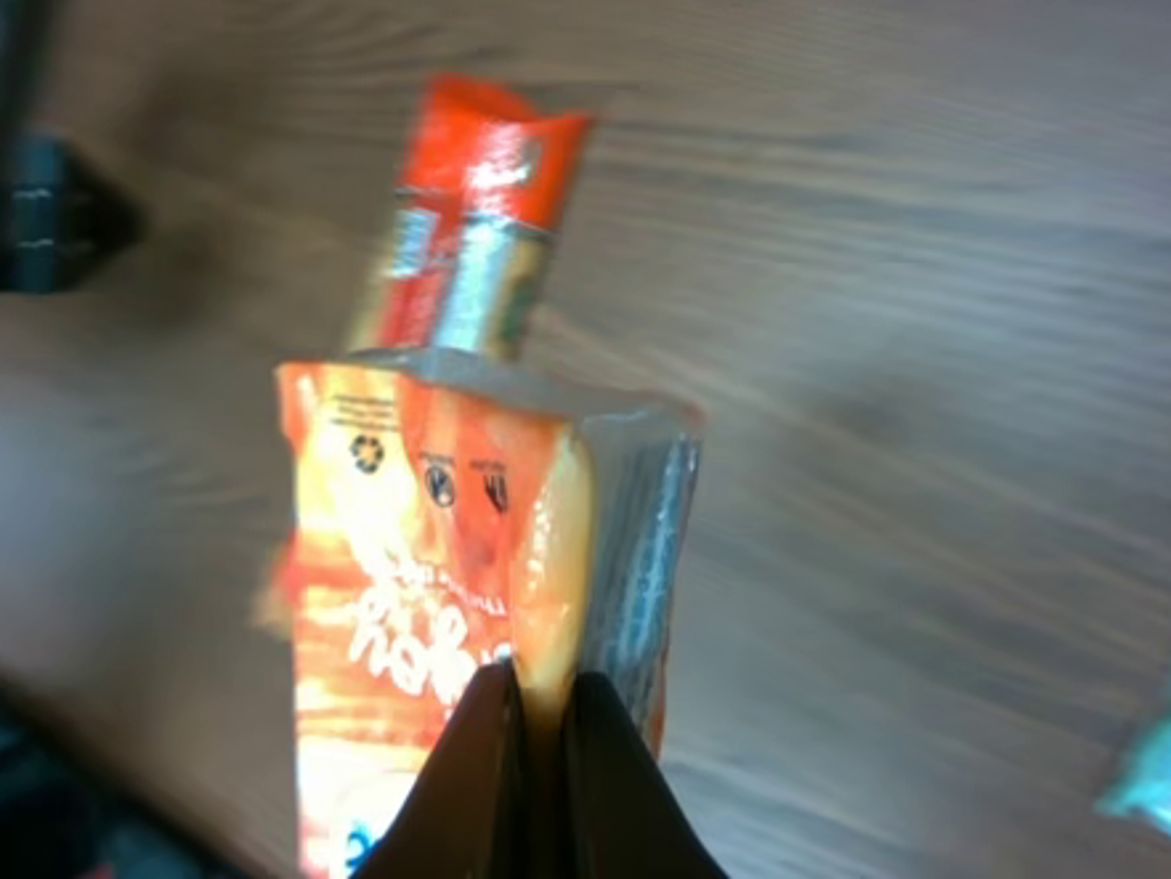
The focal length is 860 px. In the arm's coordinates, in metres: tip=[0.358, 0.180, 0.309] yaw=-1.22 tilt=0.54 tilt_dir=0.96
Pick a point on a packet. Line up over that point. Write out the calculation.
Packet: at (495, 479)
Spot straight below the gripper: (783, 478)
Offset right in the image: about -0.007 m
Offset up in the image: about 0.026 m
Image right, in the arm's axes = (cos(yaw), sin(yaw)) = (cos(-1.22), sin(-1.22)) = (0.344, -0.939)
Image up, in the arm's axes = (-sin(yaw), cos(yaw)) = (0.939, 0.344)
Move = offset right * image right + offset up * image up = -0.007 * (0.344, -0.939) + 0.026 * (0.939, 0.344) = (0.022, 0.016) m
Target = tip + move = (0.358, 0.180) + (0.022, 0.016) = (0.380, 0.196) m
Length of the move = sqrt(0.022^2 + 0.016^2) = 0.027 m
Lined up to begin with (within 0.02 m)? 0.027 >= 0.02, so no
